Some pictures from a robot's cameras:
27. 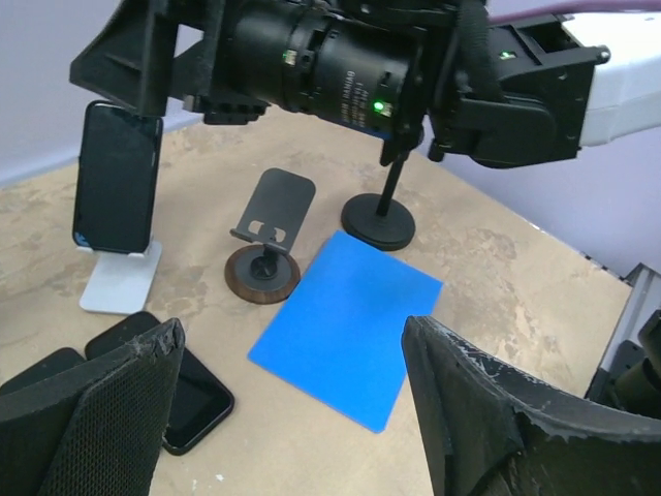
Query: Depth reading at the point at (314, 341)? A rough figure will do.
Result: about 20 inches
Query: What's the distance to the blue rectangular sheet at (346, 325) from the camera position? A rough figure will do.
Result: about 21 inches
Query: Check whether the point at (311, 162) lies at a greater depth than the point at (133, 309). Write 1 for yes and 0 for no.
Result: 1
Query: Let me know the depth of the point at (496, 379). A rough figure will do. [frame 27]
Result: about 4 inches
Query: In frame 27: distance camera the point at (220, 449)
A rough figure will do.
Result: about 16 inches
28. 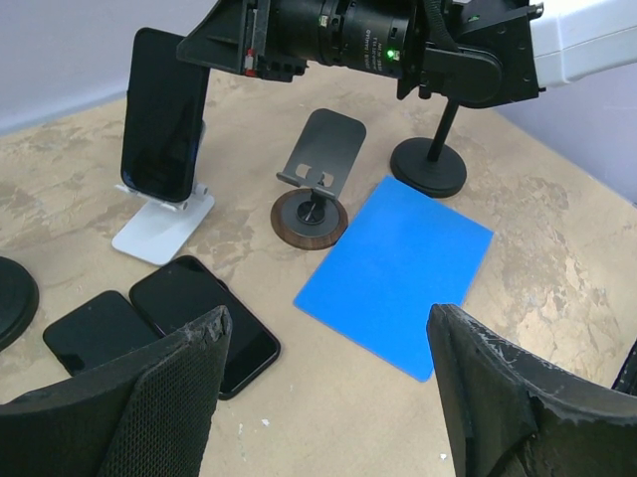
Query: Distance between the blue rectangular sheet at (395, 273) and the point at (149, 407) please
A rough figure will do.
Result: about 16 inches
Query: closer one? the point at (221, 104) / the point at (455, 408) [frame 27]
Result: the point at (455, 408)
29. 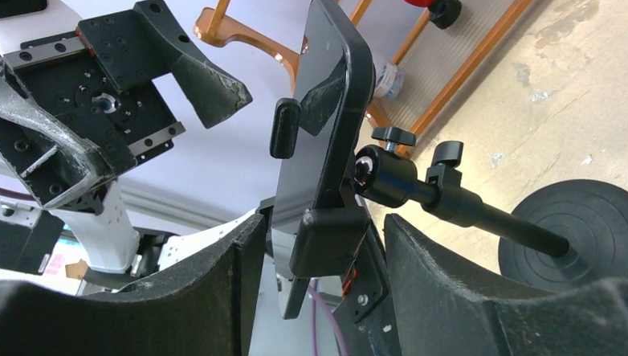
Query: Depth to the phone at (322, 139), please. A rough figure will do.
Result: about 5 inches
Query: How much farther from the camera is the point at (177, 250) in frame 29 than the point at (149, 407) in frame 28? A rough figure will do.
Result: 17 inches
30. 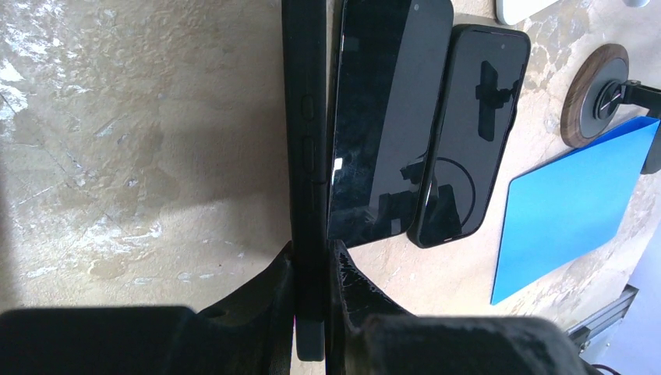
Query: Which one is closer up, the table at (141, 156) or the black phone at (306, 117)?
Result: the black phone
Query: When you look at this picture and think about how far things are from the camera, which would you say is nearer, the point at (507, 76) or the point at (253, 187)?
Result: the point at (253, 187)
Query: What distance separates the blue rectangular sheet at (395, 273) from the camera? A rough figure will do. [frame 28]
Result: about 19 inches
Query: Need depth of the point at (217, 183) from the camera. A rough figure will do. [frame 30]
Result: about 6 inches
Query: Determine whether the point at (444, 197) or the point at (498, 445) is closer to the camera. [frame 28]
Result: the point at (498, 445)
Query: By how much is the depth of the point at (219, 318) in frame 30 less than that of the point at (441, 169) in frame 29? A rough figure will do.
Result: 5 inches
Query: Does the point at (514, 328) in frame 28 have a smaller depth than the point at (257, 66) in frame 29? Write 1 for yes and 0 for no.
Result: 1
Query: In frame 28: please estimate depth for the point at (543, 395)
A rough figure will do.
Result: about 3 inches
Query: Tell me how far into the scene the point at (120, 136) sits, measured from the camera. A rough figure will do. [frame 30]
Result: about 5 inches
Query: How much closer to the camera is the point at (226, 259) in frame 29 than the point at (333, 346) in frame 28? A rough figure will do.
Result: 13 inches
